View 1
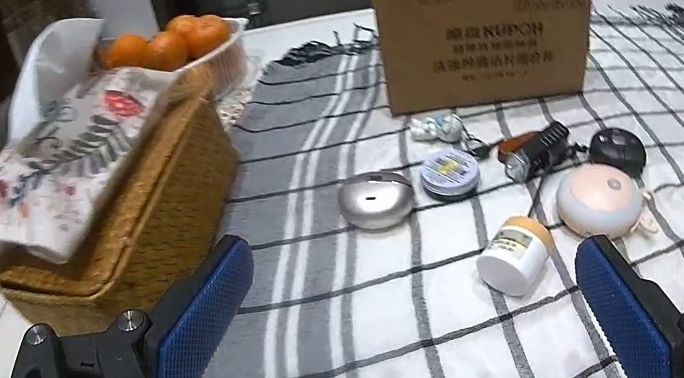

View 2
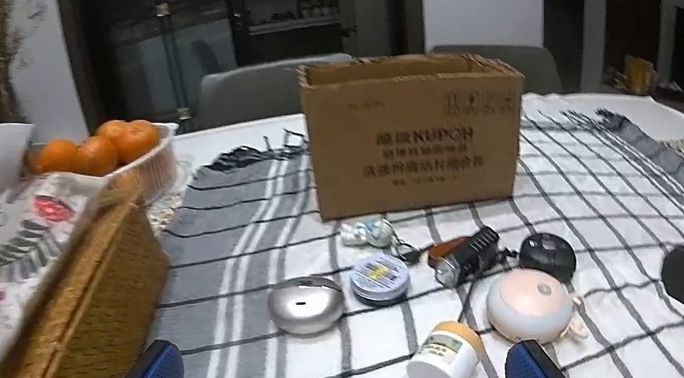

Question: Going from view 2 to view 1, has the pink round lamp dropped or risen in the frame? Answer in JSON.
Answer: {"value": "risen"}

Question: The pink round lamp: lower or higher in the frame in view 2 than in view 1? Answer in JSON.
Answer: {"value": "lower"}

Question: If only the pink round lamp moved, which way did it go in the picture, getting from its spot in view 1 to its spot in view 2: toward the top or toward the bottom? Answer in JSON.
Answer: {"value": "toward the bottom"}

